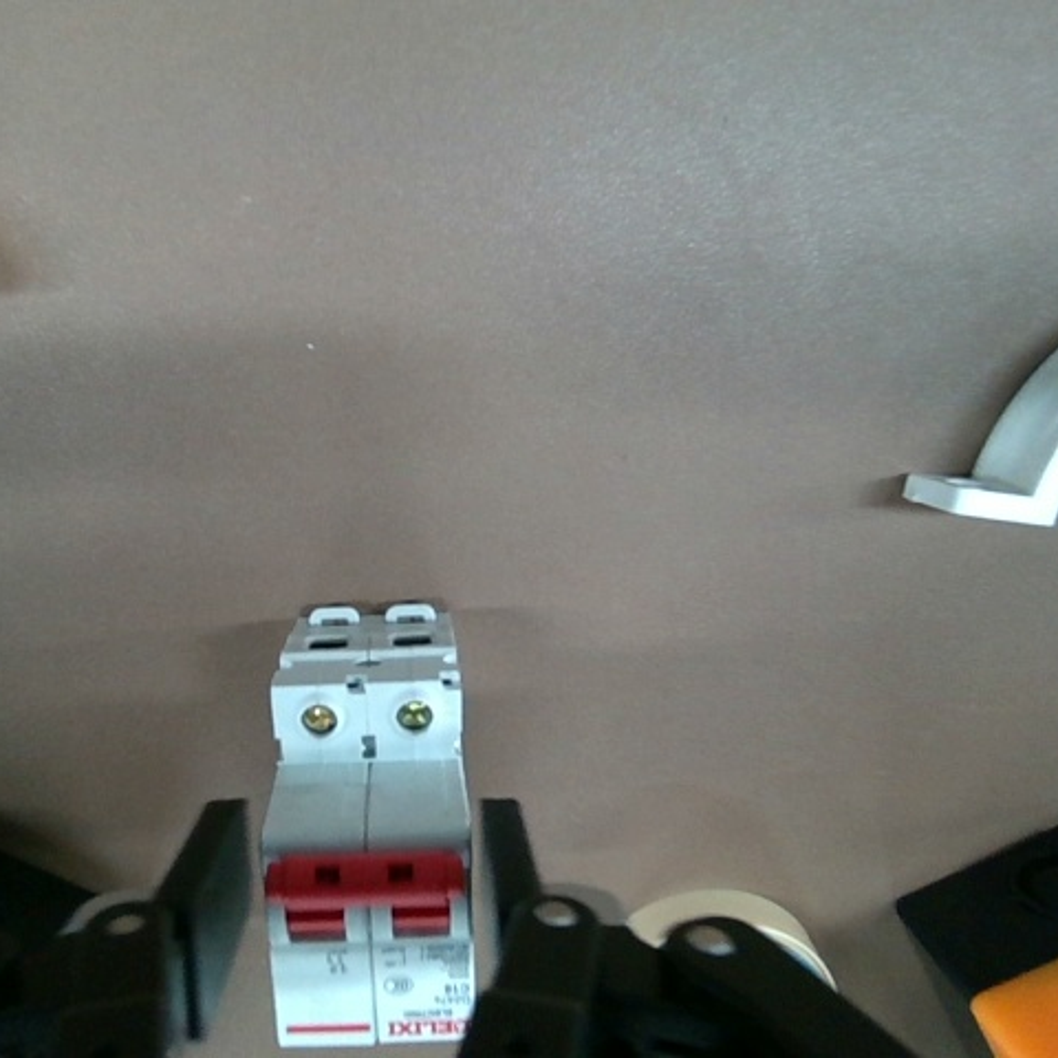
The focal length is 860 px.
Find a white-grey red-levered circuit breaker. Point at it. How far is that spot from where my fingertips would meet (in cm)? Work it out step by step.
Where the fingertips would meet: at (361, 843), depth ≈ 16.4 cm
White-grey red-levered circuit breaker: at (364, 843), depth ≈ 14.1 cm
Forward = object depth − fingertip depth = 14.1 − 16.4 = -2.3 cm
Right of the fingertips ≈ 0.2 cm
Down from the fingertips ≈ -0.8 cm
Total distance = √(forward² + right² + down²) = √((-2.3)² + 0.2² + (-0.8)²) = 2.4 cm
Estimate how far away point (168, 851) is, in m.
0.216
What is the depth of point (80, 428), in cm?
18.7
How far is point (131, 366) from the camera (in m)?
0.184
